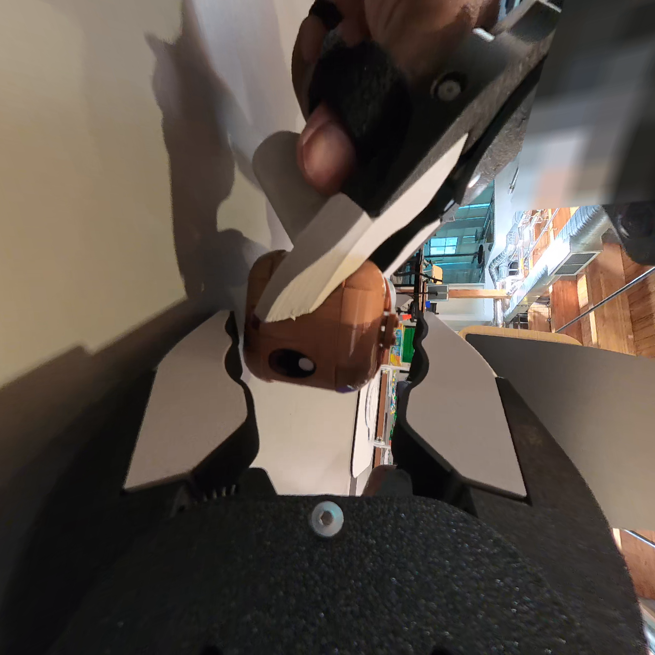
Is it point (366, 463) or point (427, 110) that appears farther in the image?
point (366, 463)

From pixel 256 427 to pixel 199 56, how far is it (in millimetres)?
155

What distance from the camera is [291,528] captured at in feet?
0.159

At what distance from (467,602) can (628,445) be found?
66.3 centimetres

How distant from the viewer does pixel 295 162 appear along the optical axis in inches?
3.94

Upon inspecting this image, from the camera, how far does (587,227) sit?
10.426 ft

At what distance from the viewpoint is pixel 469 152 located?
0.103 meters

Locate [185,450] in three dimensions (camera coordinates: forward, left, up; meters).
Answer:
(0.065, 0.033, -0.029)

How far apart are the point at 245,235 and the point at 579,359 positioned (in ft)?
2.011

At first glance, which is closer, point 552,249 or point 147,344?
point 147,344

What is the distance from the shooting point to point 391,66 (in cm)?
7.7

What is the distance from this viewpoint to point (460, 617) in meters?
0.040

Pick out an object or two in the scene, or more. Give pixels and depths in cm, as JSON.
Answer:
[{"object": "model", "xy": [319, 354], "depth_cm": 11.1}]

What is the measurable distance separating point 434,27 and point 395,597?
0.135 meters

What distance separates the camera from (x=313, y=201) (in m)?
0.097

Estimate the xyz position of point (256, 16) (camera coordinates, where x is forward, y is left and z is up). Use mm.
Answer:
(154, 40, 174)

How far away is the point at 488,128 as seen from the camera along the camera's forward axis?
0.306ft

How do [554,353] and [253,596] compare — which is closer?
[253,596]
